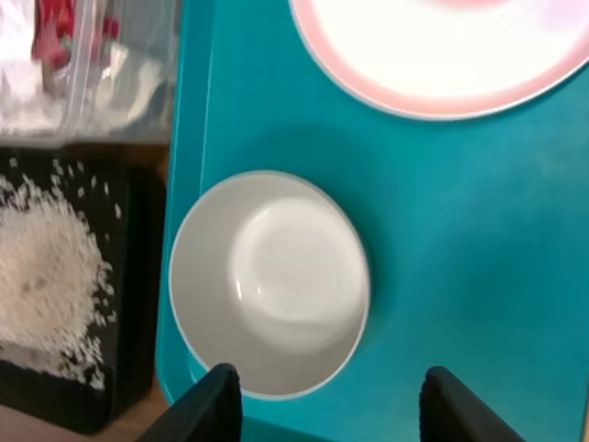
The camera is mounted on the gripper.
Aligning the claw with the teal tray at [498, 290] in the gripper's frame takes 90 mm to the right and 77 mm down.
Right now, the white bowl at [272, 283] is 218 mm from the gripper tips.
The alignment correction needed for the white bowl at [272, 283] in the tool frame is 36 mm to the left and 98 mm down.
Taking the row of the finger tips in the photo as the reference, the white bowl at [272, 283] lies above it.
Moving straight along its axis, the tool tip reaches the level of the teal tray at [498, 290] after 151 mm.
